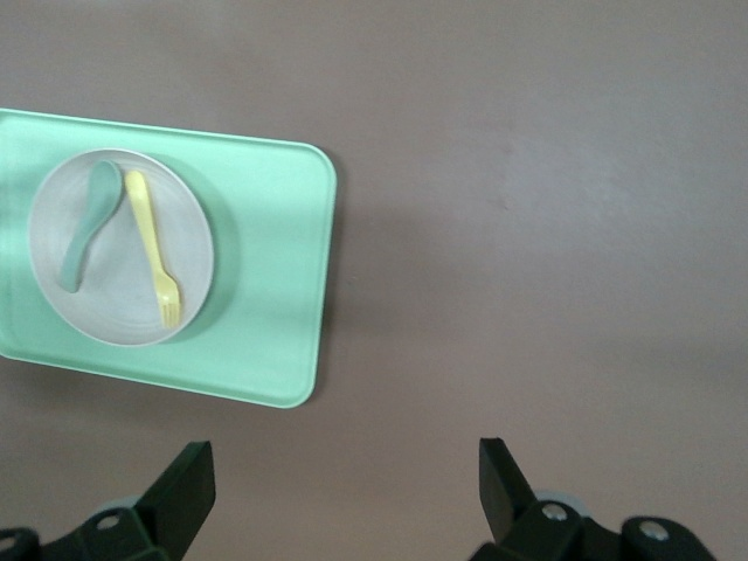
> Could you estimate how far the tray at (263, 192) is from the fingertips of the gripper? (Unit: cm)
The fingertips are 33.1 cm from the tray at (263, 192).
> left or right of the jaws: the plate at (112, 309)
From what I can see, left.
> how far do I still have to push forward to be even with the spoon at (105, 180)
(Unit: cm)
I'd say 29.7 cm.
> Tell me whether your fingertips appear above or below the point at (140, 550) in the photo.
The fingertips appear above the point at (140, 550) in the photo.
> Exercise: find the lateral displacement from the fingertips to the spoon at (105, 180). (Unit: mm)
Looks like 254 mm left.
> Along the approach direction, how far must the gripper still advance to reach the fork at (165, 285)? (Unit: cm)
30.4 cm along the approach axis.
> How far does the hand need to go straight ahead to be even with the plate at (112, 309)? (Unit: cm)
32.3 cm or so.
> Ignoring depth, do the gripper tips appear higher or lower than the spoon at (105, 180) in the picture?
The gripper tips are lower in the picture.
